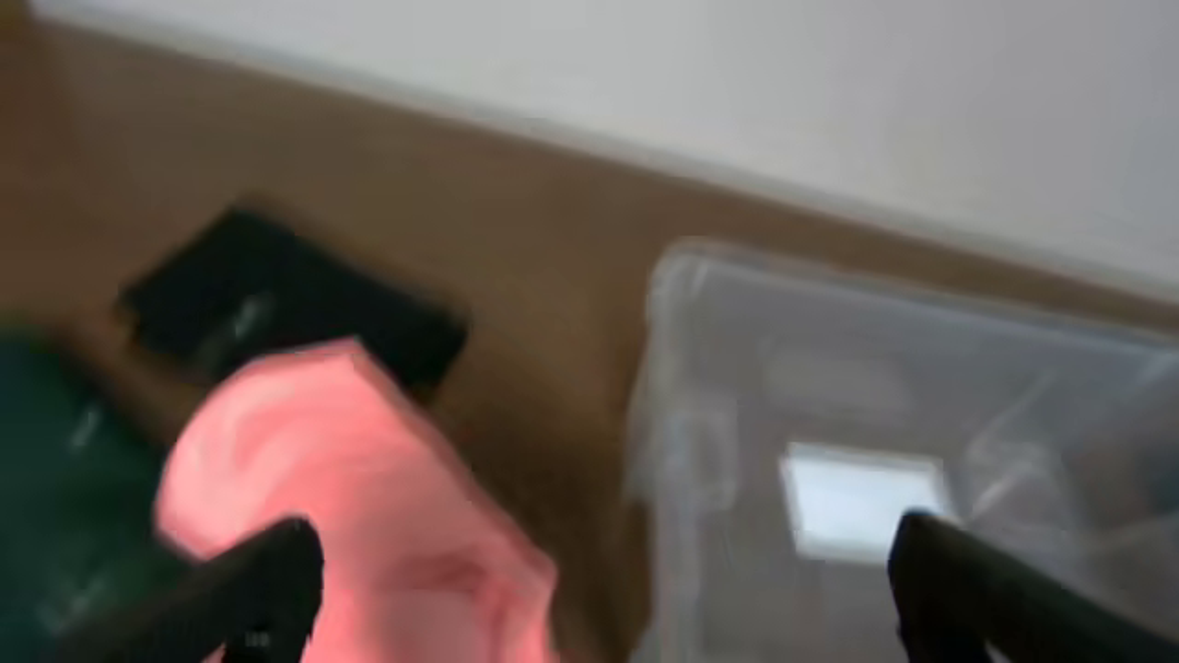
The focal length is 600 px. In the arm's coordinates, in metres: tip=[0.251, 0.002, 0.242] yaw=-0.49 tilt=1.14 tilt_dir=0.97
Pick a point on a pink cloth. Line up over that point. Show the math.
Pink cloth: at (350, 498)
Going straight down, the gripper lands: below the image
Gap right in the image: about -0.072 m
Gap up in the image: about 0.084 m
Image right, in the arm's axes = (cos(yaw), sin(yaw)) = (cos(-0.49), sin(-0.49)) = (0.882, -0.471)
Image up, in the arm's axes = (-sin(yaw), cos(yaw)) = (0.471, 0.882)
Move = gap right * image right + gap up * image up = -0.072 * (0.882, -0.471) + 0.084 * (0.471, 0.882) = (-0.024, 0.108) m
New position = tip + move = (0.251, 0.002) + (-0.024, 0.108) = (0.227, 0.110) m
Length of the move = sqrt((-0.024)^2 + 0.108^2) = 0.111 m
Lined up already (within 0.02 m)? 0.111 >= 0.02, so no
